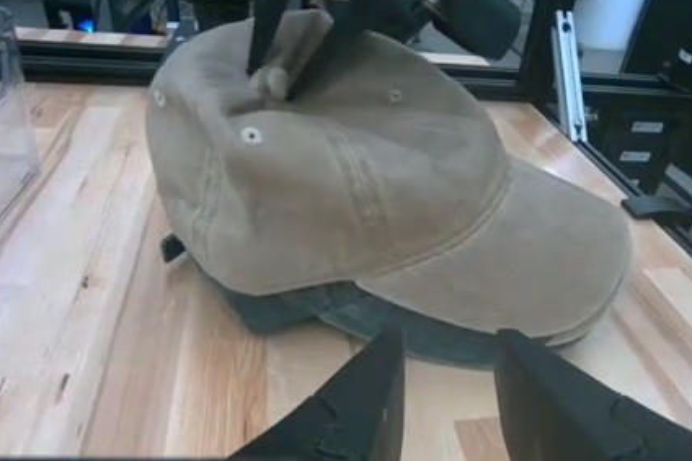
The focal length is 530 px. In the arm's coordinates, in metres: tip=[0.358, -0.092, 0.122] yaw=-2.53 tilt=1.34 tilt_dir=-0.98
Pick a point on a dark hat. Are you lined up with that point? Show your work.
Dark hat: pixel (418, 339)
Spot straight below the gripper: below the picture
Offset right in the picture ≈ 0.005 m
Offset up in the picture ≈ 0.134 m
Picture right, in the arm's axes = (cos(yaw), sin(yaw)) = (cos(-2.53), sin(-2.53)) = (-0.819, -0.574)
Picture up, in the arm's axes = (-sin(yaw), cos(yaw)) = (0.574, -0.819)
Move = offset right × picture right + offset up × picture up = 0.005 × (-0.819, -0.574) + 0.134 × (0.574, -0.819) = (0.073, -0.113) m
New position = tip + move = (0.358, -0.092) + (0.073, -0.113) = (0.431, -0.205) m
Length of the move = √(0.073² + (-0.113)²) = 0.135 m
Lined up (within 0.02 m)? 0.135 ≥ 0.02, so no
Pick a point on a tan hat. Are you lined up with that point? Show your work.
Tan hat: pixel (368, 177)
Spot straight below the gripper: below the picture
Offset right in the picture ≈ -0.026 m
Offset up in the picture ≈ 0.134 m
Picture right, in the arm's axes = (cos(yaw), sin(yaw)) = (cos(-2.53), sin(-2.53)) = (-0.819, -0.574)
Picture up, in the arm's axes = (-sin(yaw), cos(yaw)) = (0.574, -0.819)
Move = offset right × picture right + offset up × picture up = -0.026 × (-0.819, -0.574) + 0.134 × (0.574, -0.819) = (0.098, -0.095) m
New position = tip + move = (0.358, -0.092) + (0.098, -0.095) = (0.456, -0.187) m
Length of the move = √(0.098² + (-0.095)²) = 0.136 m
Lined up (within 0.02 m)? 0.136 ≥ 0.02, so no
